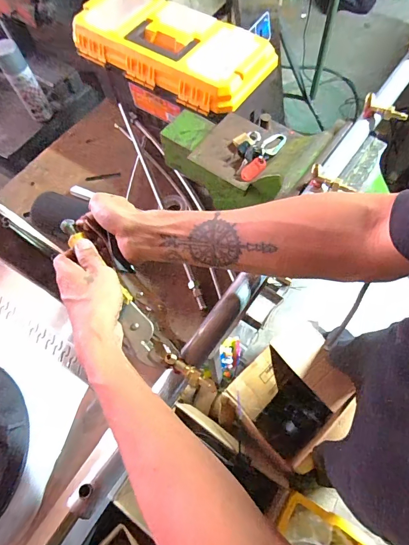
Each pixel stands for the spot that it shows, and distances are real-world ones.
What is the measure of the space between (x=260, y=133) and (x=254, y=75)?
0.142 meters

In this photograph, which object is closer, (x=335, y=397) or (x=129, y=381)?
(x=129, y=381)

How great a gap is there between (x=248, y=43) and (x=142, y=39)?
0.707 feet

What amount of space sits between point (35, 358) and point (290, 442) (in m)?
0.833

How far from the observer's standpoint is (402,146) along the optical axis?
1.162 metres

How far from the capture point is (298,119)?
5.749 feet

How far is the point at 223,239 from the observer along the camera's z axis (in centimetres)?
35.6

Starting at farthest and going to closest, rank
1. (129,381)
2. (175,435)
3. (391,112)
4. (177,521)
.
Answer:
(391,112) → (129,381) → (175,435) → (177,521)

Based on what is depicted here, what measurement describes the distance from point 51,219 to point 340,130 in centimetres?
57.8

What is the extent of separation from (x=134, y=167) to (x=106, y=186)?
0.259ft

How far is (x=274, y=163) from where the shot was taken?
55.0 centimetres

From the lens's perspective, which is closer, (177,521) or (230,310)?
(177,521)

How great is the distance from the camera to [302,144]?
0.536 m

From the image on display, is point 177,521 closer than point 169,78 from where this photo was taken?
Yes

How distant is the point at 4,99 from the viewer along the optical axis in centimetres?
110.5

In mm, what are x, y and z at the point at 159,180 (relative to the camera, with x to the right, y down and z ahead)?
(-97, -203, 766)

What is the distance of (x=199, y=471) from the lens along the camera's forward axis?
0.786ft

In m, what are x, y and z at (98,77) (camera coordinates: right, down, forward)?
(-0.324, -0.600, 1.085)

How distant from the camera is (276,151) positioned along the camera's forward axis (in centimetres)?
59.5

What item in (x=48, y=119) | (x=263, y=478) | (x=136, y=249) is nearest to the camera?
(x=136, y=249)

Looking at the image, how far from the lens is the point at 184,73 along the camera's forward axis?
2.107 ft

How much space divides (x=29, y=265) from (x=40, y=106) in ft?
2.522

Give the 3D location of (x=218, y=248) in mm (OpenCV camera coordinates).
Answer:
(16, -25, 364)
